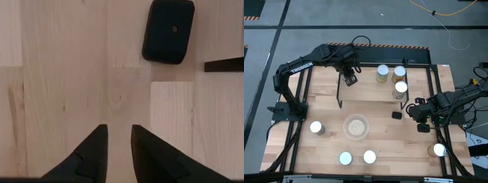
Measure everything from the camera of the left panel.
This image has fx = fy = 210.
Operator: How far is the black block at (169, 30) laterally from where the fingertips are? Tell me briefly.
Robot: Best guess: 5.6 cm to the right.
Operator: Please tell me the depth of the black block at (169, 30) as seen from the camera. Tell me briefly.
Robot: Roughly 20.0 cm from the viewpoint.
